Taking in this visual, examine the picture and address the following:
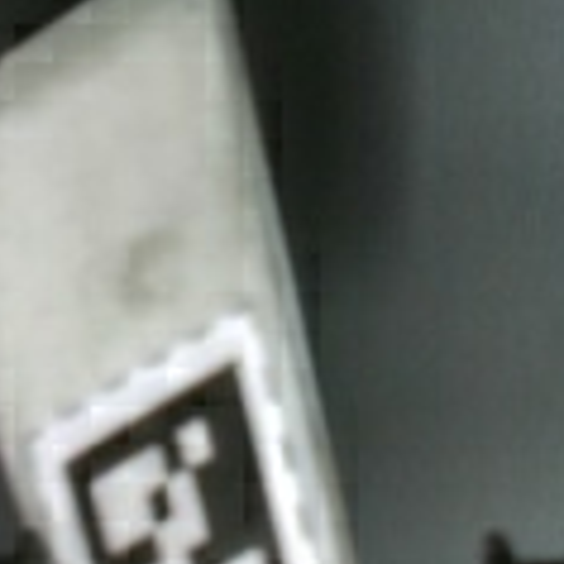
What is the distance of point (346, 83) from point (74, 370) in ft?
0.17

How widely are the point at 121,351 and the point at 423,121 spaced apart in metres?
0.05

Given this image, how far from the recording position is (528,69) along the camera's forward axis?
126 millimetres

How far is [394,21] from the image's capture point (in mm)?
123

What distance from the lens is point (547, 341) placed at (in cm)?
13.6

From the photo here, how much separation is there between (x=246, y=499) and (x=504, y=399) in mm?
50

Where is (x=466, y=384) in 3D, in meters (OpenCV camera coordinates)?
(0.032, 0.010, 0.137)

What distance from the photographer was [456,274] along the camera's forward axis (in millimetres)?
133

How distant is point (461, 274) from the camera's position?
133 mm

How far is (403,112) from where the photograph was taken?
0.13m

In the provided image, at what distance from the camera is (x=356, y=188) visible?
0.13m

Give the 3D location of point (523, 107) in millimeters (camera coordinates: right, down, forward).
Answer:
(39, -16, 128)

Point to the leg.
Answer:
[136,255]

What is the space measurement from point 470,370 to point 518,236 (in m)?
0.01

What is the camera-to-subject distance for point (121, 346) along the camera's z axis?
0.11 m
